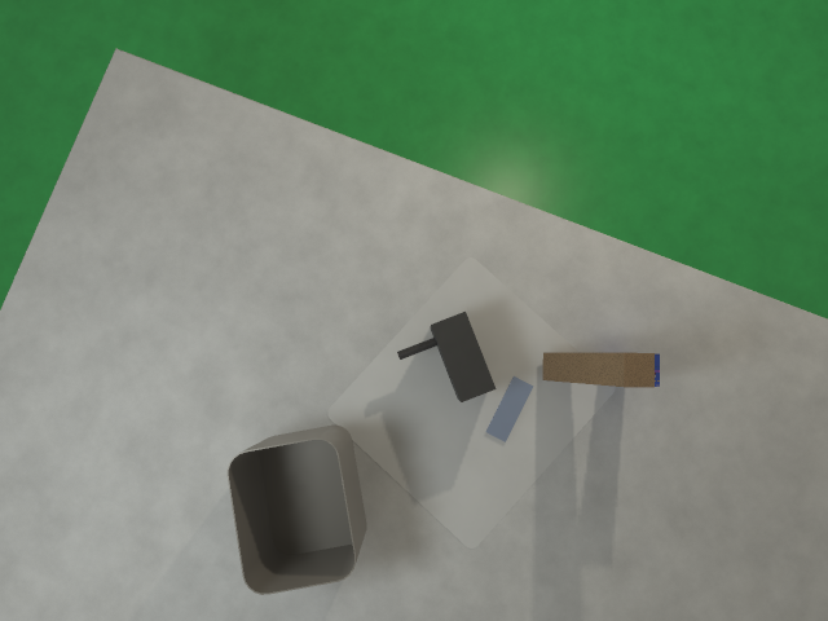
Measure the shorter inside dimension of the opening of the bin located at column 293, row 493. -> 14.1 cm
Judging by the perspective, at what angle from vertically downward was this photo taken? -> 4 deg
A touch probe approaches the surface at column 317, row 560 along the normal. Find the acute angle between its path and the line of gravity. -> 90 deg
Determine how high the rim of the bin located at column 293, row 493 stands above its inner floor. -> 15.1 cm
